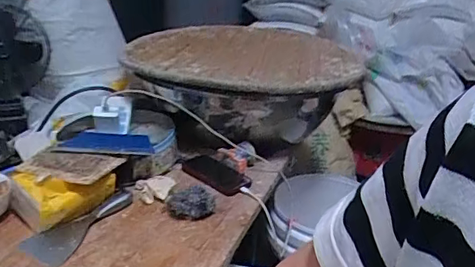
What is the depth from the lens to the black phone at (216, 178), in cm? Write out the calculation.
Opposite edges: (182, 162), (239, 192)
Actual size parallel to the image plane ≈ 14.1 cm
Apparent size = √((239 − 182)² + (192 − 162)²) = 64 px
Focal length ≈ 460 px
Depth = focal length × actual size / apparent size = 460 × 14.1 / 64 = 101.3 cm
